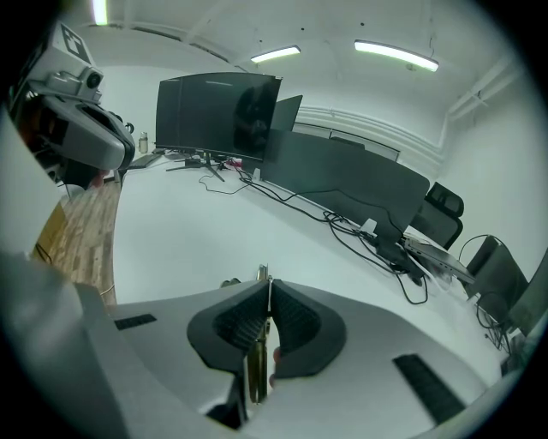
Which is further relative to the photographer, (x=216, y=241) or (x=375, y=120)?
(x=375, y=120)

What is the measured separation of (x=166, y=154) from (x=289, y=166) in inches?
41.37

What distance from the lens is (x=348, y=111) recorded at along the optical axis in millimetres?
2050

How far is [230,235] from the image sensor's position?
0.270m

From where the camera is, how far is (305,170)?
1.594 ft

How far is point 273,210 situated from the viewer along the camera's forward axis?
0.404 metres

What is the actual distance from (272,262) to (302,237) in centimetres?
11.8

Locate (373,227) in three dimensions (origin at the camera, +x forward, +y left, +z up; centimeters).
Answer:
(37.4, -33.3, -3.5)

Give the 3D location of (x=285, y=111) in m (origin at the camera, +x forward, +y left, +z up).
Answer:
(0.539, -0.052, 0.532)

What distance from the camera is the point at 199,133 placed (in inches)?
18.75

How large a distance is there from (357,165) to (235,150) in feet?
1.579

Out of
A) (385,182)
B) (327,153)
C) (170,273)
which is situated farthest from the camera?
(327,153)

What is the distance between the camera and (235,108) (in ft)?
1.378

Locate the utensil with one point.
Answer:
(254, 364)

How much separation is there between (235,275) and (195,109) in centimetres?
67.8

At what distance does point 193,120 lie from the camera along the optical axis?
1.458 ft

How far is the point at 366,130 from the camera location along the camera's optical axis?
7.391ft

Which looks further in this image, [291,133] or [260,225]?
[291,133]
